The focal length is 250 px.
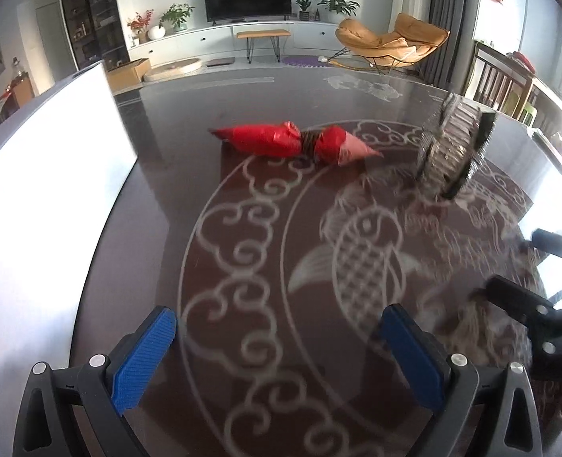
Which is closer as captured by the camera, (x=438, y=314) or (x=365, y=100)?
(x=438, y=314)

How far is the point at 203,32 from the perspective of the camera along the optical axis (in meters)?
1.933

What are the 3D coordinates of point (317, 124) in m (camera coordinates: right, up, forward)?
(0.032, 0.090, 0.197)

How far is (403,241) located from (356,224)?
3.0cm

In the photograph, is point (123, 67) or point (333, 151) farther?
point (123, 67)

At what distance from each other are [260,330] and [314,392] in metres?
0.037

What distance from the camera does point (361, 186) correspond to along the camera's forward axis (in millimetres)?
153

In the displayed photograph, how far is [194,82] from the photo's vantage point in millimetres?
279

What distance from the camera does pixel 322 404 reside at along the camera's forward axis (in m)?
0.082

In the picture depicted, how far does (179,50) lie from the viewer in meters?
2.069

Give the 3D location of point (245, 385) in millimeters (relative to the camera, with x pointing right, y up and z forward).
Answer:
(-15, -67, 88)

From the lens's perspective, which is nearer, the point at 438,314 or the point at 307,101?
the point at 438,314

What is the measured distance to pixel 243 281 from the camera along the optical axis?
11.7 cm

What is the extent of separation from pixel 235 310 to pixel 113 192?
0.453 ft

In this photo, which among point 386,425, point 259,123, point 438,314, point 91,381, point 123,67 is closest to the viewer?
point 91,381

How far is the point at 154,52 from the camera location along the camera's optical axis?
2.039 m

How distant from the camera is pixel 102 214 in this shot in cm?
14.2

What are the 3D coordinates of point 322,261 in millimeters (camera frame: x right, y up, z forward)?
(21, -17, 122)

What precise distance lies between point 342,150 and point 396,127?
0.092 m

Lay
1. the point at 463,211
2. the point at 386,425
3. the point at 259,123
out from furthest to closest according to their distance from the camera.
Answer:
the point at 259,123 → the point at 463,211 → the point at 386,425

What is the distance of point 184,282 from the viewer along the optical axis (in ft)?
0.382

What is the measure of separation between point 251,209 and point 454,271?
128mm

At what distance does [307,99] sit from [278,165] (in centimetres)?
11.2
